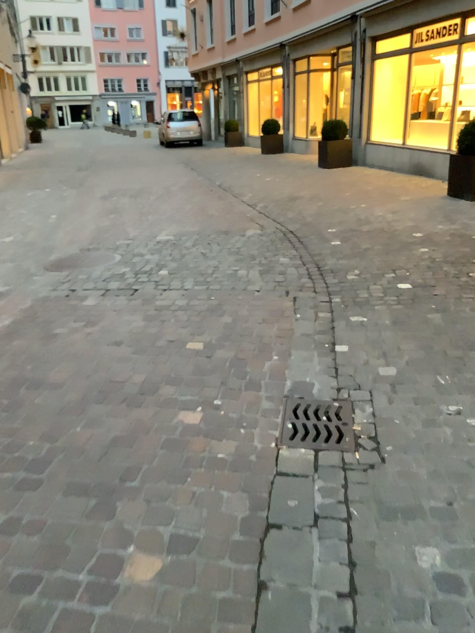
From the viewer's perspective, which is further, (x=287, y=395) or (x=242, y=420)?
(x=287, y=395)

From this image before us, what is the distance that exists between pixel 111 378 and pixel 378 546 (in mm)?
1604

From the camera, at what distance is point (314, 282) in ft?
14.1

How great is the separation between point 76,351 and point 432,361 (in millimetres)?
2020

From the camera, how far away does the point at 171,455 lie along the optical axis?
2.13 metres

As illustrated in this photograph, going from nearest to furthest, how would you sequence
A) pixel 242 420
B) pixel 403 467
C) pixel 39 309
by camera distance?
1. pixel 403 467
2. pixel 242 420
3. pixel 39 309

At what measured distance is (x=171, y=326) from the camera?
135 inches

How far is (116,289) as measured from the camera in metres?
4.20

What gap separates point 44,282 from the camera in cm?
450

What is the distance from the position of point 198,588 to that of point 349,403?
125 centimetres

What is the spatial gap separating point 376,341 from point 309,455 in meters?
1.22

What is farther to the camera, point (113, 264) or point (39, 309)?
point (113, 264)

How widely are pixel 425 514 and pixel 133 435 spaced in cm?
120

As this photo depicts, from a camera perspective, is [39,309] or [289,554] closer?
[289,554]

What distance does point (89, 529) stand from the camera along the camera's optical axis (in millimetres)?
1744

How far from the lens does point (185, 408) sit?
249cm

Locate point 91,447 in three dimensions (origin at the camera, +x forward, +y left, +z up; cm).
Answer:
(218, 60, -57)

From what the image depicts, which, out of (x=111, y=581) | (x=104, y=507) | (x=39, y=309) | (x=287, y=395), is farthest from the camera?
(x=39, y=309)

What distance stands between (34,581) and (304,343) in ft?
6.60

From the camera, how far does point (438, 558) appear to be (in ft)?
5.26

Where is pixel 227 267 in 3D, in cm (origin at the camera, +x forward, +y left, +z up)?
(473, 8, 38)

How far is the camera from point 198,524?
1.77 m

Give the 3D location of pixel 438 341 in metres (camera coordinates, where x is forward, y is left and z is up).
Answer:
(3.11, -1.19, -0.19)
